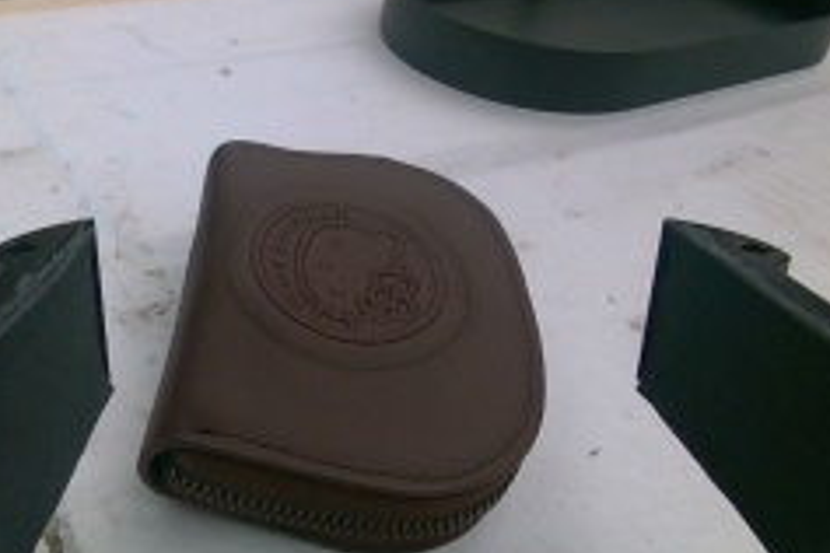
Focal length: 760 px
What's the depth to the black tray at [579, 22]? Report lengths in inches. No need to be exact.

17 inches

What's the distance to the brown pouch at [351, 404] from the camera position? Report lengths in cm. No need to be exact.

16 centimeters

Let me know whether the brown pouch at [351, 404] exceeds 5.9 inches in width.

nope

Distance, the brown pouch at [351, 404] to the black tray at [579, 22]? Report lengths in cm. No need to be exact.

36 centimeters

